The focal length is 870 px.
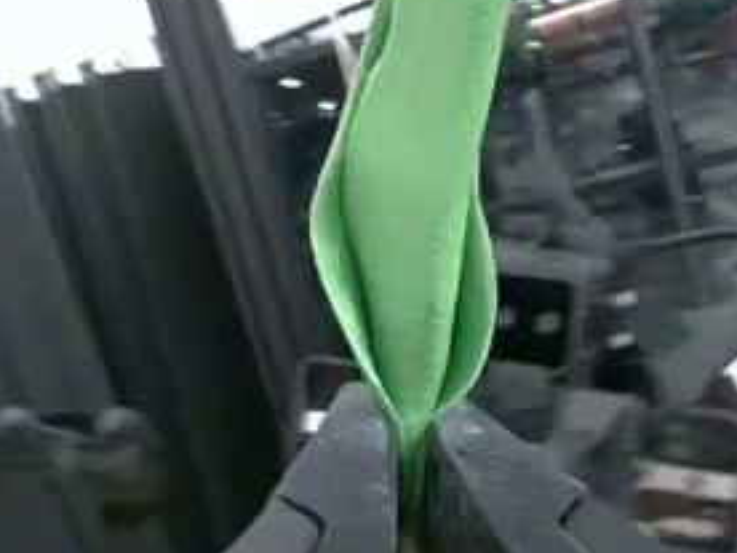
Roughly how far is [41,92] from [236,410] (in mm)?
1192

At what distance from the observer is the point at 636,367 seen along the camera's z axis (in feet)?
1.412

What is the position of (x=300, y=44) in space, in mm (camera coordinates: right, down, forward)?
(-285, -961, 3554)

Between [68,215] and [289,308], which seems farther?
[68,215]

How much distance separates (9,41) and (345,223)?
2.635 metres

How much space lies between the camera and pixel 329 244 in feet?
0.311

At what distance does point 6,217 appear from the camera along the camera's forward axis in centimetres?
222.6

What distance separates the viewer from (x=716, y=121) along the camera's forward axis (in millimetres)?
3417

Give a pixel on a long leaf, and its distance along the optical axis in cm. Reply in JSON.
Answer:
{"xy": [428, 137], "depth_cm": 9.3}

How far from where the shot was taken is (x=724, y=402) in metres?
0.473

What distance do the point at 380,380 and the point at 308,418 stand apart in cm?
28.4

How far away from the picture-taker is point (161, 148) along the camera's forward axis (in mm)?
2667

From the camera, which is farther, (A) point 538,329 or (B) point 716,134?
(B) point 716,134

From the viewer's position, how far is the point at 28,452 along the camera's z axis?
0.661m

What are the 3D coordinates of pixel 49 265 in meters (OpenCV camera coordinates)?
(-0.870, -0.029, 2.313)

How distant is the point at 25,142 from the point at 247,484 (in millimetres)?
1348

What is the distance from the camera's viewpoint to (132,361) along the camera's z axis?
2.592 m

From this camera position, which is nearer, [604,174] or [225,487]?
[225,487]
